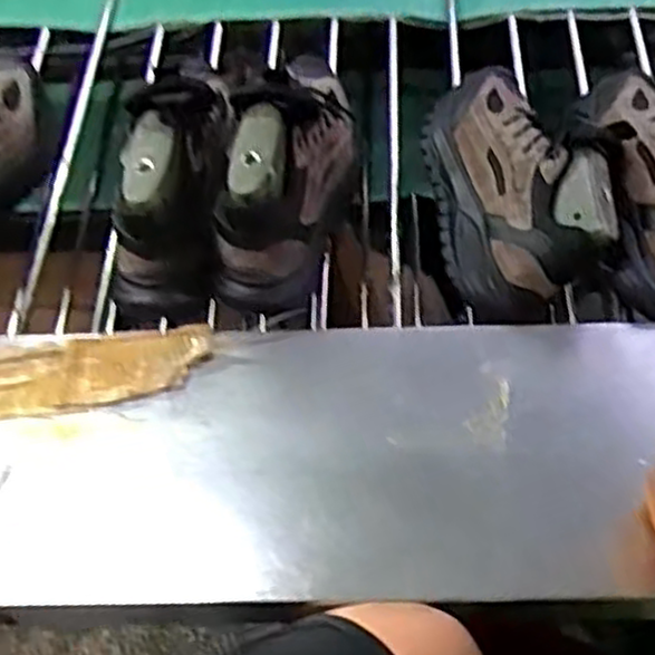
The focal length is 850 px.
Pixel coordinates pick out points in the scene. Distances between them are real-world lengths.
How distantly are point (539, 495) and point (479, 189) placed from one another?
31.1 centimetres

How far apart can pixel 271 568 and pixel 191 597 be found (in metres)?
0.063

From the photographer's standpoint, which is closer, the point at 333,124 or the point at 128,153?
the point at 128,153

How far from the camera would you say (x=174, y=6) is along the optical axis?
109.9 centimetres

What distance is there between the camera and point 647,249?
2.417 ft

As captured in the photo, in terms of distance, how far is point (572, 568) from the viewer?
60.3cm

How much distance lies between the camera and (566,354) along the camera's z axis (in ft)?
2.398

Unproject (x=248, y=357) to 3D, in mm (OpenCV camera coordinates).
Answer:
(-69, 27, 742)

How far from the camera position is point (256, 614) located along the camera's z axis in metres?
0.625

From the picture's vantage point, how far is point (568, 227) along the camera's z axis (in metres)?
0.738

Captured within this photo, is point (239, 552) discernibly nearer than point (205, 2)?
Yes

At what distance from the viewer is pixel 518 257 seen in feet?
2.443

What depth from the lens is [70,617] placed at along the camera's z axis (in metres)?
0.639

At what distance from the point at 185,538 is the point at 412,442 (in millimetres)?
193

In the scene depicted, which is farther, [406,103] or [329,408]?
[406,103]

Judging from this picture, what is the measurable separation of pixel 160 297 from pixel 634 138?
462 mm

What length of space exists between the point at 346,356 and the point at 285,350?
5.7 centimetres

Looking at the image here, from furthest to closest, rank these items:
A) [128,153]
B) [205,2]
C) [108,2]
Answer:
1. [108,2]
2. [205,2]
3. [128,153]

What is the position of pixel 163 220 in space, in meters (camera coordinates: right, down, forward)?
(-0.140, -0.091, 0.733)

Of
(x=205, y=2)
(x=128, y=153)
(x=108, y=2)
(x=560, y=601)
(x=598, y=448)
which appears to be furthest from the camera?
(x=108, y=2)

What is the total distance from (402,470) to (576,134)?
342mm

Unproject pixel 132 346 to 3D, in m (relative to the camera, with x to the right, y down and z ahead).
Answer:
(-0.171, 0.017, 0.750)

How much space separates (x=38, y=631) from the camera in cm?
64.4
